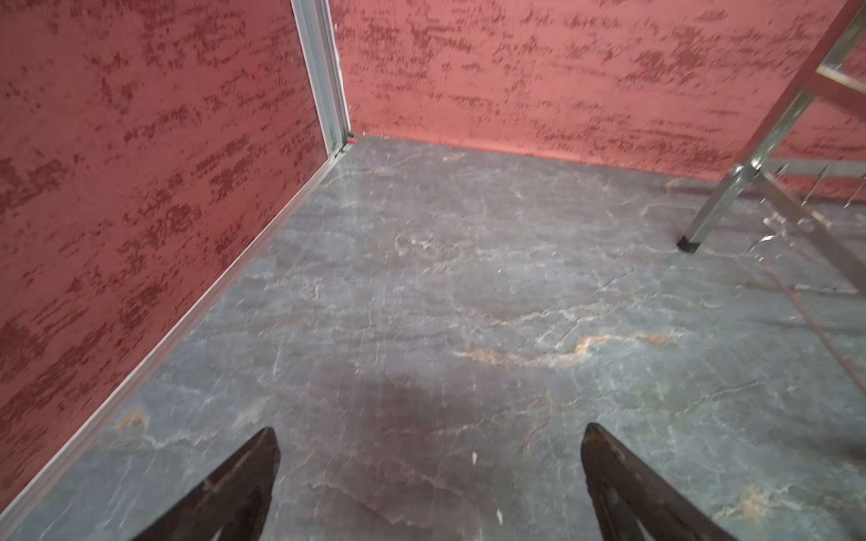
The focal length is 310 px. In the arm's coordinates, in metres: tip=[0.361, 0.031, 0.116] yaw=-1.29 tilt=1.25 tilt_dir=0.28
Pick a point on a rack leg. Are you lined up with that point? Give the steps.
Rack leg: at (760, 154)
Where the gripper would land, going straight down: (425, 512)
Gap right in the picture ≈ 0.262 m
Gap up in the picture ≈ 0.194 m
Picture right, in the arm's axes = (cos(yaw), sin(yaw)) = (cos(-1.29), sin(-1.29)) = (0.277, -0.961)
Picture up, in the arm's axes = (-sin(yaw), cos(yaw)) = (0.961, 0.277)
Move = gap right × picture right + gap up × picture up = 0.262 × (0.277, -0.961) + 0.194 × (0.961, 0.277) = (0.259, -0.198) m
Target = tip + move = (0.361, 0.031) + (0.259, -0.198) = (0.620, -0.167) m
Distance to move = √(0.259² + (-0.198)²) = 0.326 m
Lined up (within 0.02 m)? 0.326 ≥ 0.02, so no
